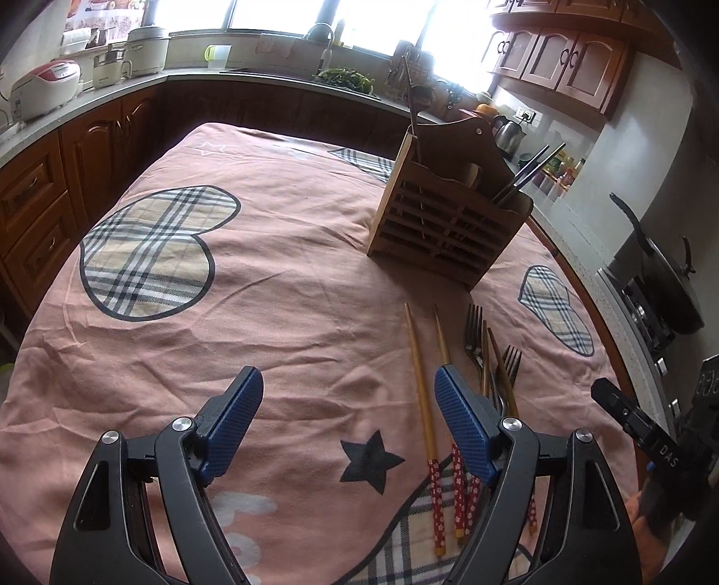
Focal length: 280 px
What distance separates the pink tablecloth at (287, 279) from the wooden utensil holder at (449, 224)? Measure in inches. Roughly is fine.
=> 7 in
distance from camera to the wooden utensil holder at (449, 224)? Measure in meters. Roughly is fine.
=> 0.26 m
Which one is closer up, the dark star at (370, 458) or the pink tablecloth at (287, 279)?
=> The dark star
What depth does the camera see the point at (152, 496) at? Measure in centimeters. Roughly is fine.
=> 10 cm
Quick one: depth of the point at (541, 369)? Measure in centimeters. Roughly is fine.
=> 26 cm
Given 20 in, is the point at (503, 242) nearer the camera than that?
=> Yes
